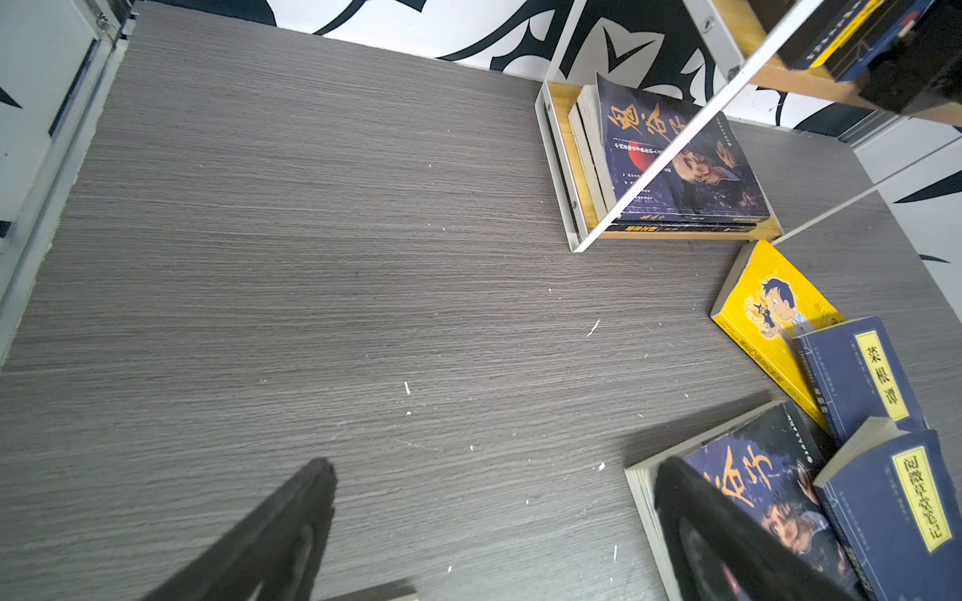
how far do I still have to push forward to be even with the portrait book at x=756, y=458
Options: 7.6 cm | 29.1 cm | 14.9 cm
14.9 cm
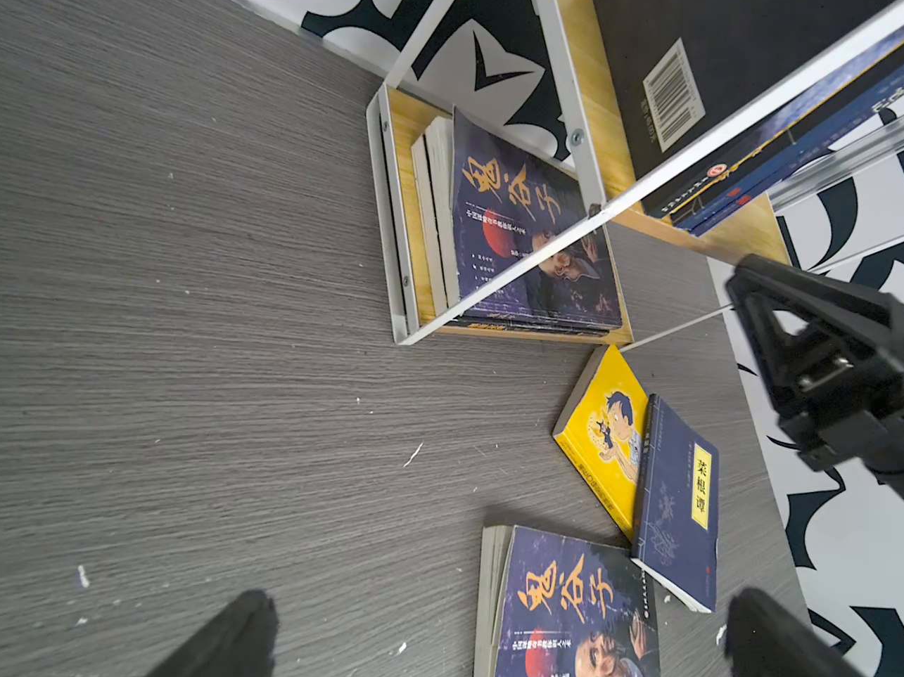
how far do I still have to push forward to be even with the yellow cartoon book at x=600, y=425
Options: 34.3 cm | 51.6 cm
34.3 cm
